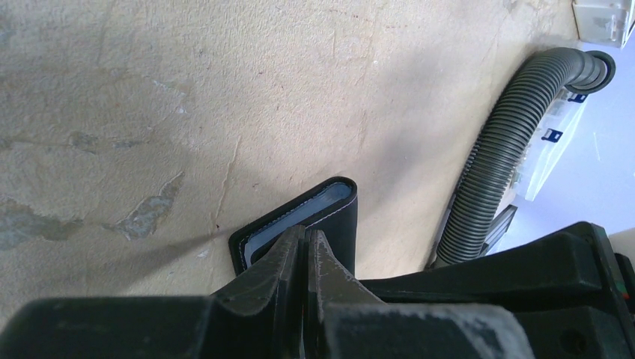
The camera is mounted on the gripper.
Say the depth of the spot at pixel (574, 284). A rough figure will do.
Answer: About 114 mm from the camera.
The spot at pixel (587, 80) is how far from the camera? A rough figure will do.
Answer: It's roughly 519 mm from the lens.
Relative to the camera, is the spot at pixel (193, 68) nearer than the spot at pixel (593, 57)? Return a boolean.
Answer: true
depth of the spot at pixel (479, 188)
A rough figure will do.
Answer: The camera is 355 mm from the spot at pixel (479, 188).
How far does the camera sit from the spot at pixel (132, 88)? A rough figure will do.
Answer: Its depth is about 96 mm.
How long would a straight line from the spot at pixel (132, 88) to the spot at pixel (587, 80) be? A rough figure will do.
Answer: That's roughly 661 mm.
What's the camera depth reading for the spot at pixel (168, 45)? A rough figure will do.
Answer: I'd estimate 98 mm.
